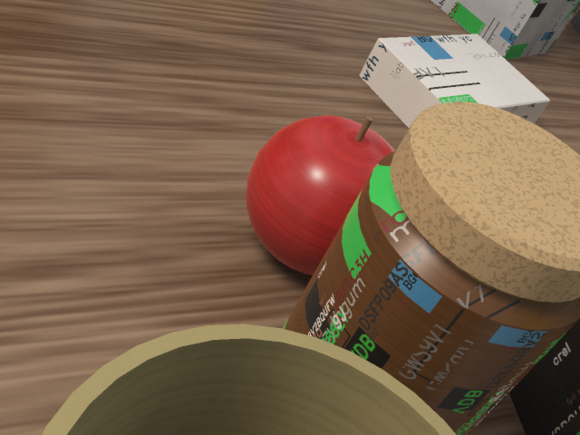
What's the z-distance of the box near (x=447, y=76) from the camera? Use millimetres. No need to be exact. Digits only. 434
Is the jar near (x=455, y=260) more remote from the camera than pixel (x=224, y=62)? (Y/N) N
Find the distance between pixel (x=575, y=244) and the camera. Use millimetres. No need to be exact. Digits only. 180
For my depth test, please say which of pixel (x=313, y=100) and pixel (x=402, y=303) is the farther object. pixel (x=313, y=100)
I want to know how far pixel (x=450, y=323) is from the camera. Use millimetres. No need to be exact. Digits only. 185
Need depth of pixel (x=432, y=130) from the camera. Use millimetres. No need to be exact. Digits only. 193
